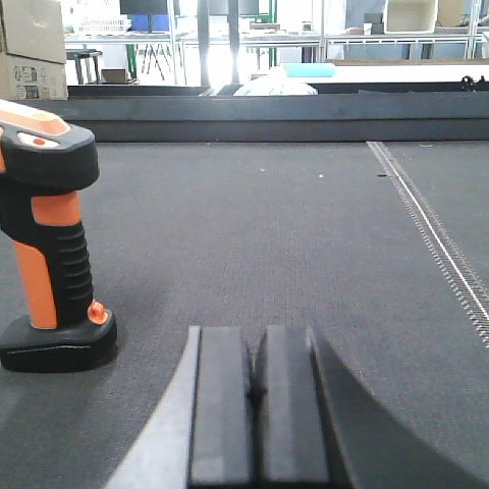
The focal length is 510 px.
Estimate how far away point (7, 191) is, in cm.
30.4
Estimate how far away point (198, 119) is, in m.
0.930
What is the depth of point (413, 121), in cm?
90.3
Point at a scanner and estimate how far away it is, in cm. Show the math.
Position in the image: (29, 224)
Edges: (5, 100), (35, 371)
Size in the image = sqrt((35 - 5)^2 + (371 - 100)^2) = 273 px
Physical size ≈ 17.6 cm
Distance from the camera = focal length * physical size / size in the image = 510 * 17.6 / 273 = 32.9 cm
